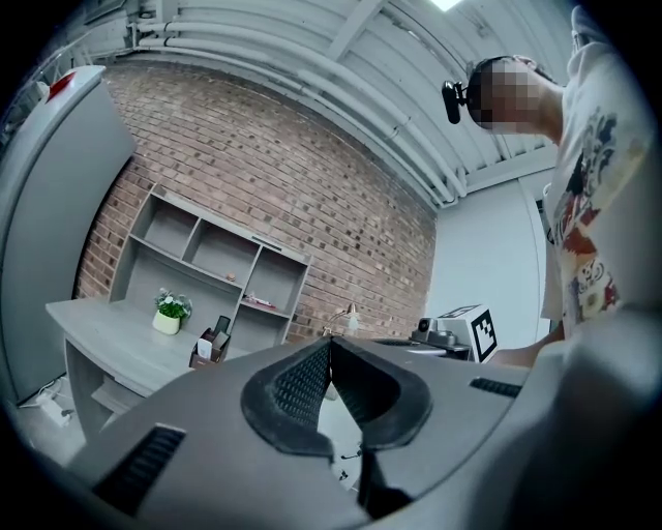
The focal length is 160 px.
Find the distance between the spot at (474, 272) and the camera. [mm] 1215
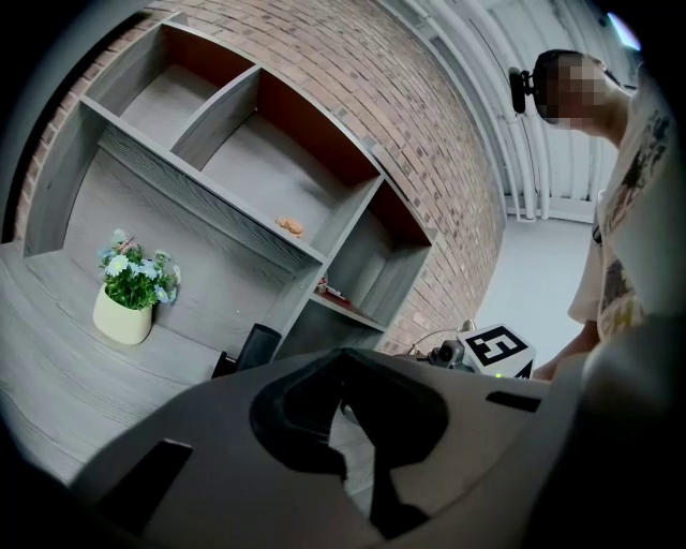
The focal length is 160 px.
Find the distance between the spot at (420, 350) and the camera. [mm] 828
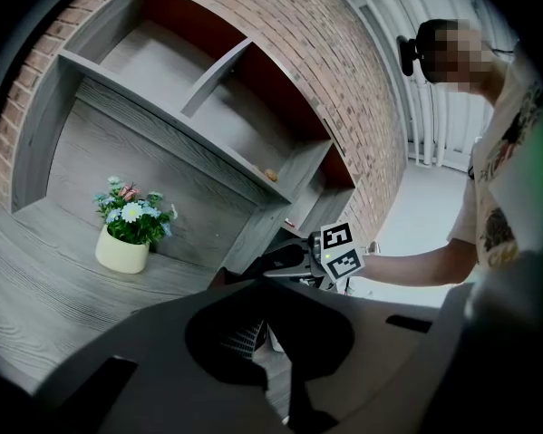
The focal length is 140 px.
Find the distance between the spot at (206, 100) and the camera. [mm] 251
